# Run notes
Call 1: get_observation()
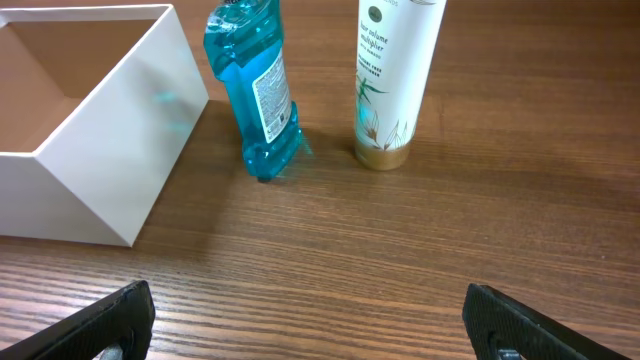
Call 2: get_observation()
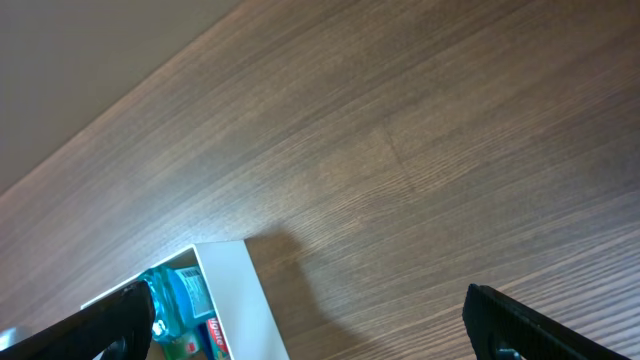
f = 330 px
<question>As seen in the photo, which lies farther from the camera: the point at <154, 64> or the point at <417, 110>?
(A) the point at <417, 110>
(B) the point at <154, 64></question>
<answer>B</answer>
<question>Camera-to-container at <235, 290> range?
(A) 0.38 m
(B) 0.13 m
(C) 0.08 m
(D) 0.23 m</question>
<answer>A</answer>
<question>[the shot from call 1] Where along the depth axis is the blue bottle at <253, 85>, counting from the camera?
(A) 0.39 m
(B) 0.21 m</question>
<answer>B</answer>
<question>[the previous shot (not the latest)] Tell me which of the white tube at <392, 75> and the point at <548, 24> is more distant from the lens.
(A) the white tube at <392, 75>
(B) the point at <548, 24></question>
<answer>B</answer>
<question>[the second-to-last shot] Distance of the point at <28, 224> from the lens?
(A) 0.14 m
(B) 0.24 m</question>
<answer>B</answer>
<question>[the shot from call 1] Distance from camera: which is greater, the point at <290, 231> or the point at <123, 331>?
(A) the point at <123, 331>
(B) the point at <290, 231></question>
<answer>B</answer>
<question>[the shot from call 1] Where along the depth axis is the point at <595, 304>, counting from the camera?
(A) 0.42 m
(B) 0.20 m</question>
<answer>B</answer>
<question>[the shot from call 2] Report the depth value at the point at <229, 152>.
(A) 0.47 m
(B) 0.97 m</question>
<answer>A</answer>
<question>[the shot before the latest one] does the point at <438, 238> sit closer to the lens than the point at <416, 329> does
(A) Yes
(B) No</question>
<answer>B</answer>
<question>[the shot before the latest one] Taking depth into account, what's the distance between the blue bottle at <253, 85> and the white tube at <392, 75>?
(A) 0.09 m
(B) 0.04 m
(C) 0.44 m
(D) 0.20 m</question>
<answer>A</answer>
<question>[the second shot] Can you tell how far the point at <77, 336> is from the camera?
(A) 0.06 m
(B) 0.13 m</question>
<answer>A</answer>
